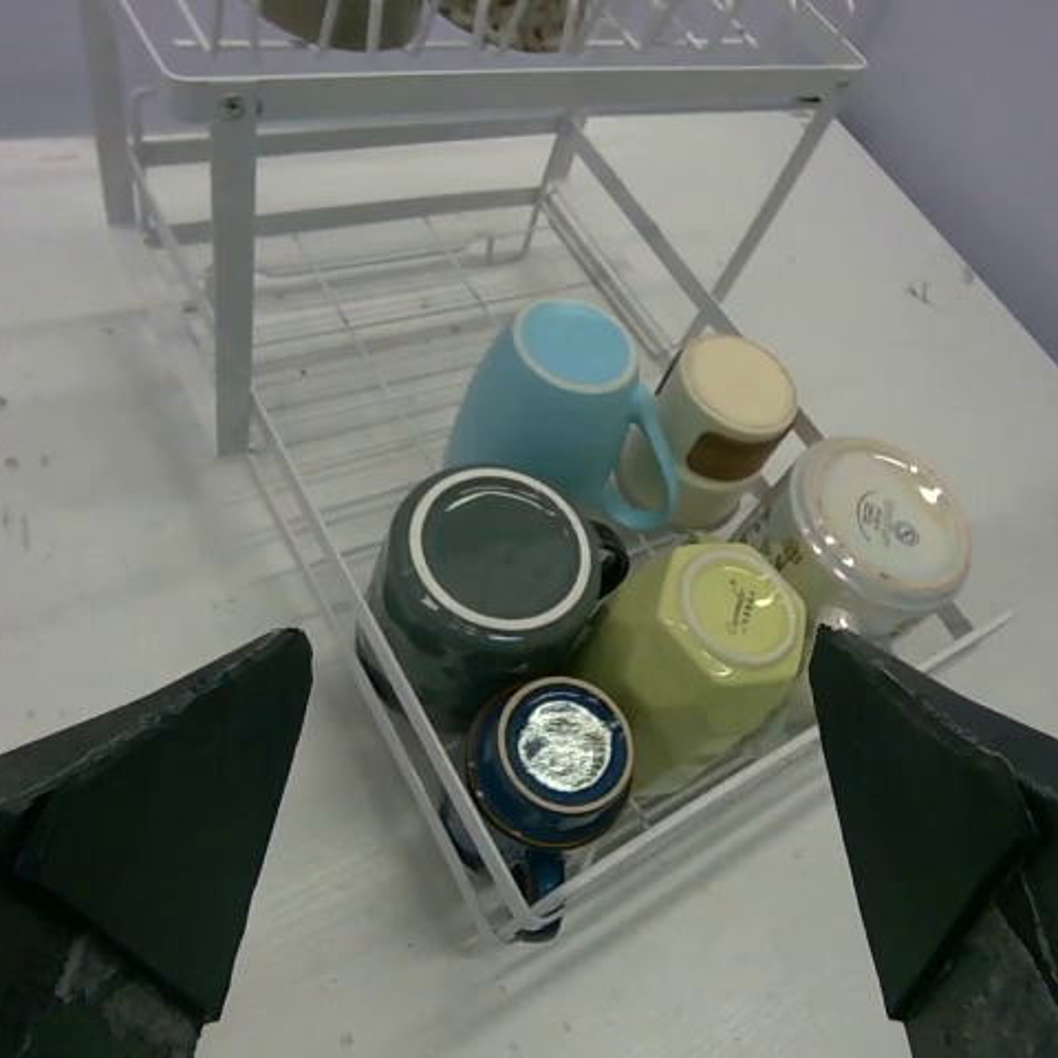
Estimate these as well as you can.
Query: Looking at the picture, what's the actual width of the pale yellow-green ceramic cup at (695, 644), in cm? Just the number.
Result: 7.8
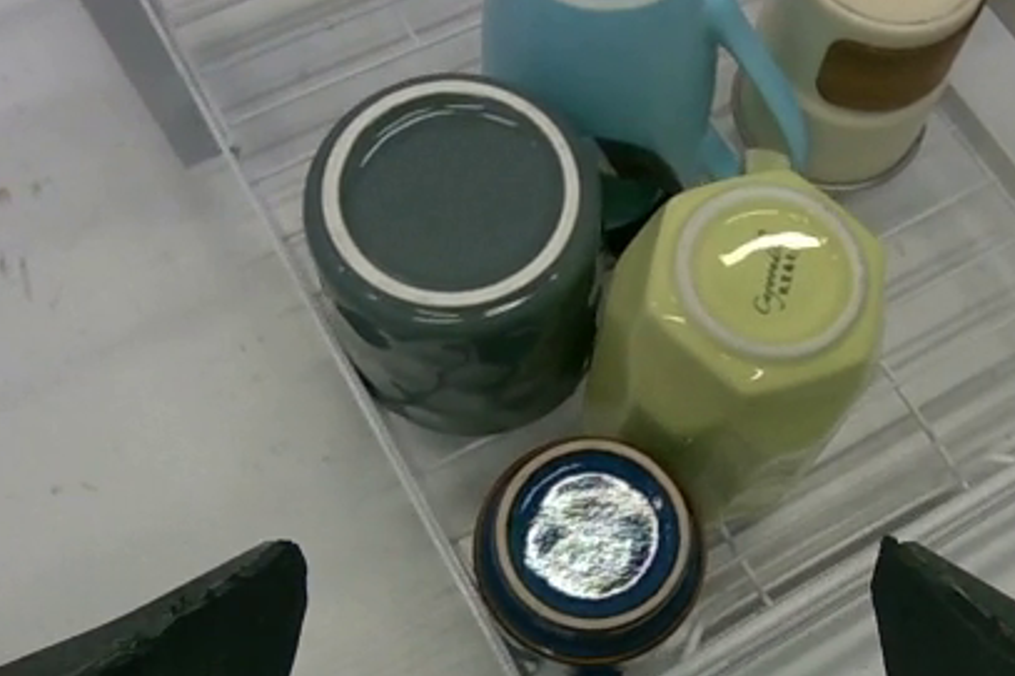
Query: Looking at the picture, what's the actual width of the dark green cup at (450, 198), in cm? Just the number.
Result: 7.8
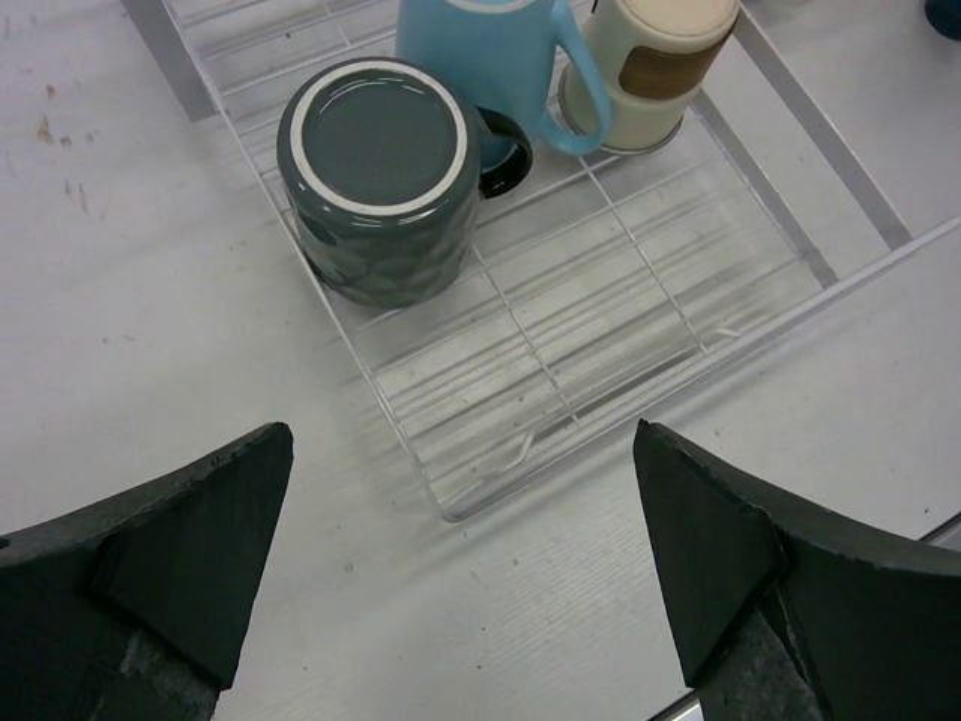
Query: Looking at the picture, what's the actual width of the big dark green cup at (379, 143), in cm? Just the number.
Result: 9.2
